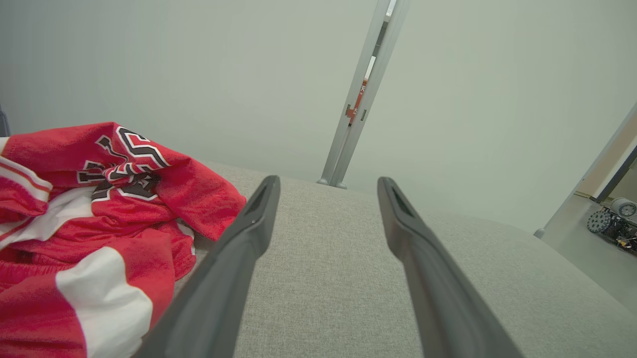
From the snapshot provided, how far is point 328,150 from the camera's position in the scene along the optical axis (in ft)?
2.626

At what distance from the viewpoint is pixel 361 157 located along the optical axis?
2.696 feet

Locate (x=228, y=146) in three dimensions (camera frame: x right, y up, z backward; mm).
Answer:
(-283, 77, -767)

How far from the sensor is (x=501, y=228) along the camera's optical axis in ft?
1.963

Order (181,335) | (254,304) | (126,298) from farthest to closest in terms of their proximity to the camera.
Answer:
(254,304), (126,298), (181,335)

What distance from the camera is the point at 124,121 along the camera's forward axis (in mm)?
702

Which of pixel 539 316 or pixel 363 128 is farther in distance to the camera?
pixel 363 128

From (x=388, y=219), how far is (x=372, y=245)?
29.8cm

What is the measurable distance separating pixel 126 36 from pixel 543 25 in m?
1.168

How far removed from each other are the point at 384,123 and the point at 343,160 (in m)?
0.179

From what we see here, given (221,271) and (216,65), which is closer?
(221,271)

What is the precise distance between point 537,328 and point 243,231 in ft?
1.457

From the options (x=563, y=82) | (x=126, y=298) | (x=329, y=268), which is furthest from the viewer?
(x=563, y=82)

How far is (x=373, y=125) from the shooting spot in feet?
2.543

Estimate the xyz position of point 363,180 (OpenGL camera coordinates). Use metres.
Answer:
(0.159, -0.033, -0.862)

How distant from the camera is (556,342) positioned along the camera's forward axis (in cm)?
30.0

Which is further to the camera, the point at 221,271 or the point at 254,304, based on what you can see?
the point at 254,304

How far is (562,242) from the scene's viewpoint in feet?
5.376

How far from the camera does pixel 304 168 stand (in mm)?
822

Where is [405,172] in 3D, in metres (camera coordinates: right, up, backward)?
(0.309, -0.005, -0.859)

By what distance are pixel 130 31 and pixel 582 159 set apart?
157.2 cm

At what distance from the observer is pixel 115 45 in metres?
0.618

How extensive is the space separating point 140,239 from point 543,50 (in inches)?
42.04
